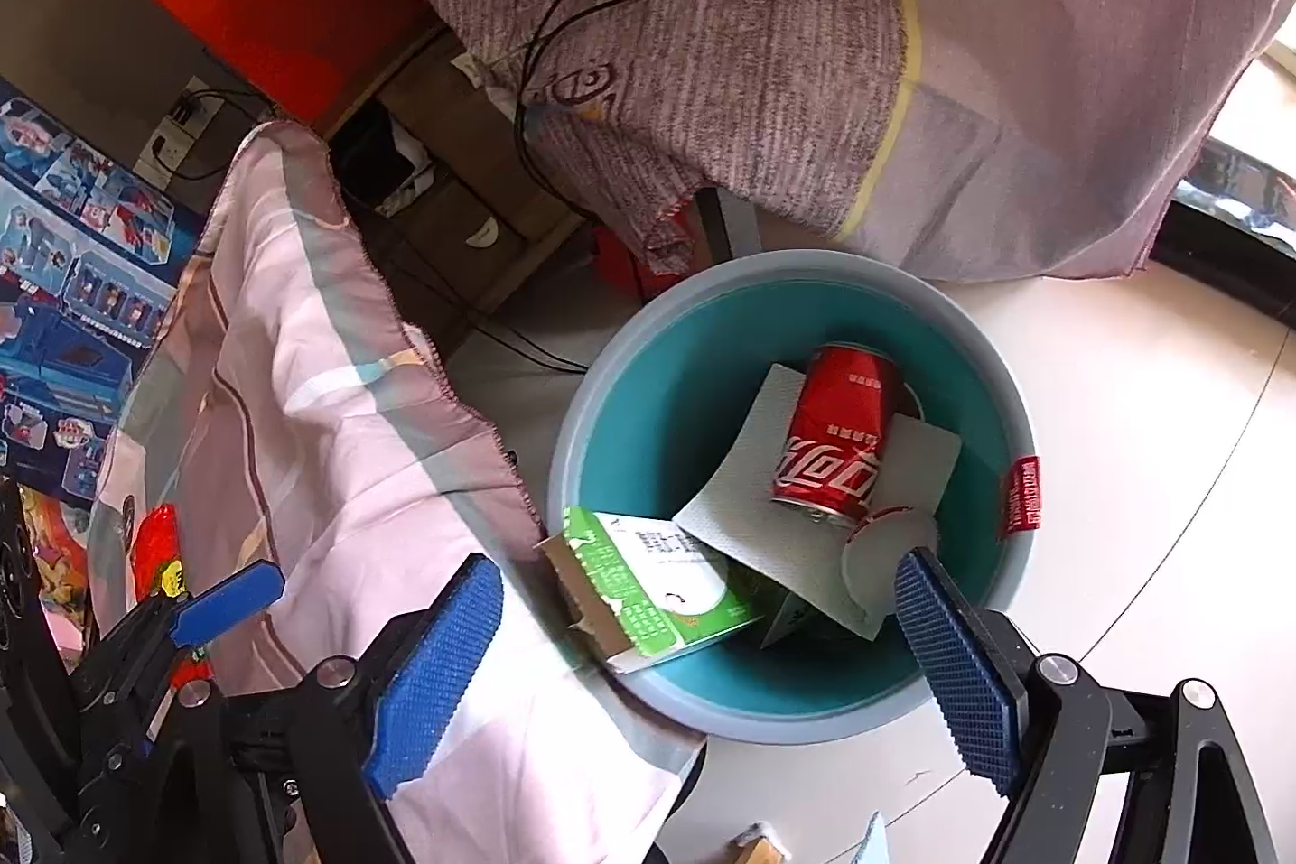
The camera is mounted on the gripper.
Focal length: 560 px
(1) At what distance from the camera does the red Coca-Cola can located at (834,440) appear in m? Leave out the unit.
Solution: 0.285
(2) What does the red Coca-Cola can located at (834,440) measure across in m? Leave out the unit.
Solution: 0.051
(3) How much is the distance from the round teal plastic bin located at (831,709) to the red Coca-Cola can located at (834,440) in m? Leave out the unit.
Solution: 0.137
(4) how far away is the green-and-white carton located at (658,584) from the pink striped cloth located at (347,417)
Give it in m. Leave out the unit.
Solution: 0.168
